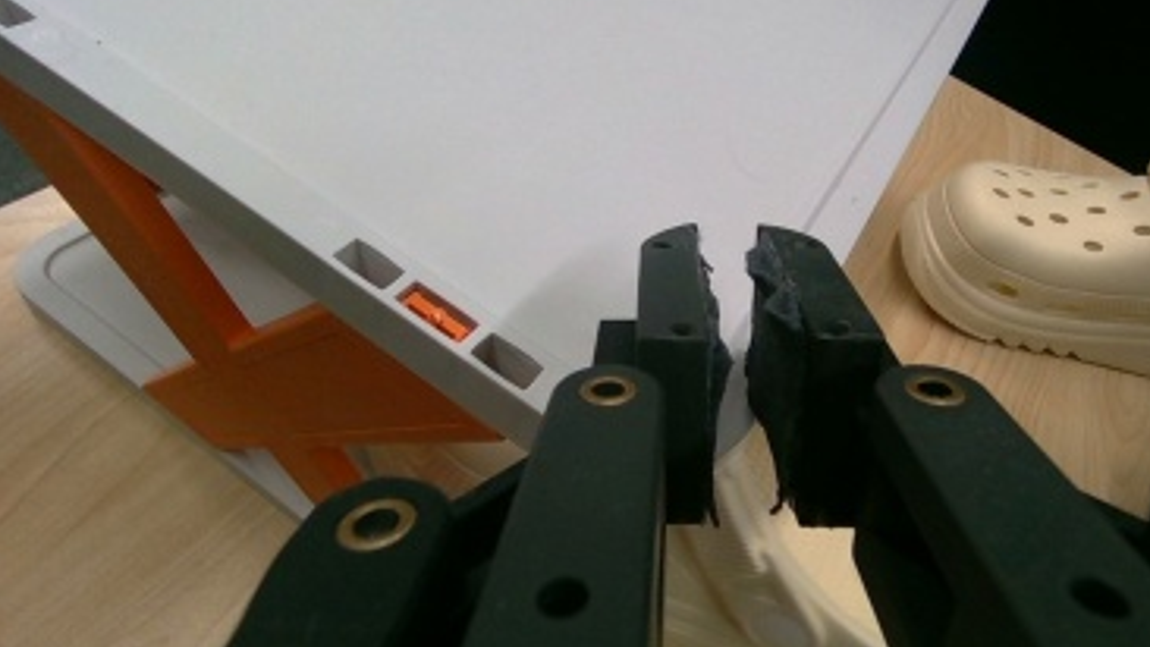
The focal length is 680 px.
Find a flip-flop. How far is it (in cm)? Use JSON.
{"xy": [1101, 268], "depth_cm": 33.9}
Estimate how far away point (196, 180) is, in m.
0.11
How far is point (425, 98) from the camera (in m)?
0.14
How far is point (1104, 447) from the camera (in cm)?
34.6
